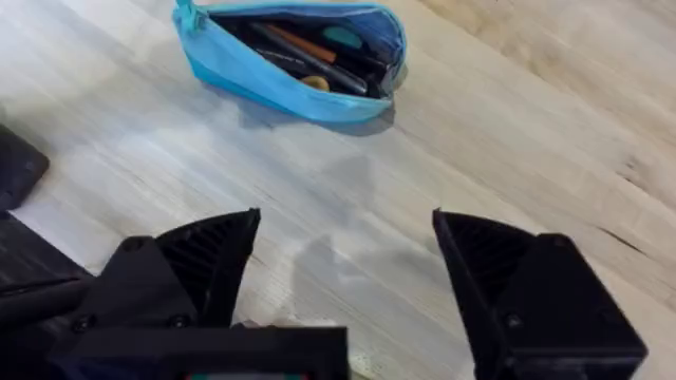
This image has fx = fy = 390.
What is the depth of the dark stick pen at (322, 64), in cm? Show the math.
Real size ≈ 13.1 cm
Edge pixels: (251, 23), (367, 91)
Apparent size = √((367 − 251)² + (91 − 23)²) = 134 px
Depth = focal length × real size / apparent size = 390 × 13.1 / 134 = 38.1 cm
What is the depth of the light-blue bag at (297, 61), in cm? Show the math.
Real size ≈ 22.1 cm
Edge pixels: (188, 60), (403, 63)
Apparent size = √((403 − 188)² + (63 − 60)²) = 215 px
Depth = focal length × real size / apparent size = 390 × 22.1 / 215 = 40.1 cm
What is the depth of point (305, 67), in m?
0.394
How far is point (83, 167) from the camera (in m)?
0.428
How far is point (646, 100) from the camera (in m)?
0.417
